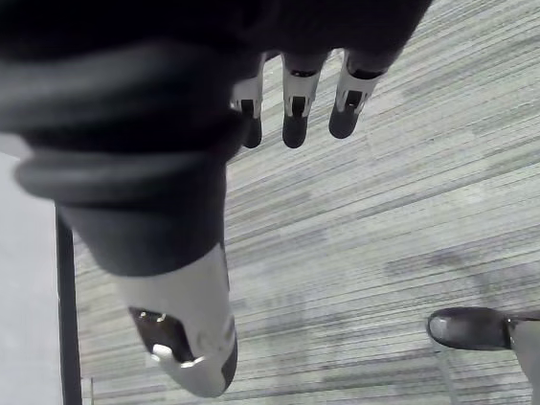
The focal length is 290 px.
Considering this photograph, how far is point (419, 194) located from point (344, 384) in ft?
1.372

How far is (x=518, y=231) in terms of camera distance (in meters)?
0.534

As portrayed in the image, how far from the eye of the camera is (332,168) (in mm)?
694

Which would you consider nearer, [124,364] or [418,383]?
[418,383]

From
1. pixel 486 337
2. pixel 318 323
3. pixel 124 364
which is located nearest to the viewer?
pixel 486 337

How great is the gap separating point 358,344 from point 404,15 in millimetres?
638

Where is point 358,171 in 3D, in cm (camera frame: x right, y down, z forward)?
(20.0, -6.9, 66.8)

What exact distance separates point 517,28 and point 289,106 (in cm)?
75.8

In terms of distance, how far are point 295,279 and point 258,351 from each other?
0.194 meters

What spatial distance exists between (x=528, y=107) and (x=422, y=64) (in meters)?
0.223

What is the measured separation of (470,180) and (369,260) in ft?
0.815

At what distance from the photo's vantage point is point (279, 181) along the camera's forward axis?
2.439 ft

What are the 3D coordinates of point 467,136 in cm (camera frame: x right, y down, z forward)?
(39.7, -13.2, 60.3)

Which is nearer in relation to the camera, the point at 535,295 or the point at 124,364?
the point at 535,295

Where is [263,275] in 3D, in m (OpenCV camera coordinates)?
(-0.016, 0.179, 0.699)

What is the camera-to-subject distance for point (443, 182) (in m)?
0.598

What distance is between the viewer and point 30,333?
0.804 metres

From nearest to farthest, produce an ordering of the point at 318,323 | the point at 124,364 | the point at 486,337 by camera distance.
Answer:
the point at 486,337 < the point at 318,323 < the point at 124,364

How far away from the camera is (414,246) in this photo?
0.589 metres

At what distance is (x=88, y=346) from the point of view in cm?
90.9

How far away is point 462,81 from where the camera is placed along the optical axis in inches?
24.86

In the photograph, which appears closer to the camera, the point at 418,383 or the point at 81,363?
the point at 418,383

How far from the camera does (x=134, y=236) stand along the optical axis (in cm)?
5.4
